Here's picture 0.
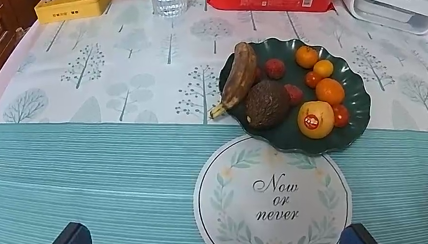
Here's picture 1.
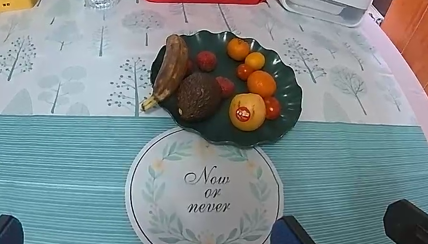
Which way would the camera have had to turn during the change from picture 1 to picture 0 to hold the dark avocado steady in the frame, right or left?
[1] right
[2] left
1
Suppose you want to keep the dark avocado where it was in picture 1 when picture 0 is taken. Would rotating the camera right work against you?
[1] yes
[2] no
2
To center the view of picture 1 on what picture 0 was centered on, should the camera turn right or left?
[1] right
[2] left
2
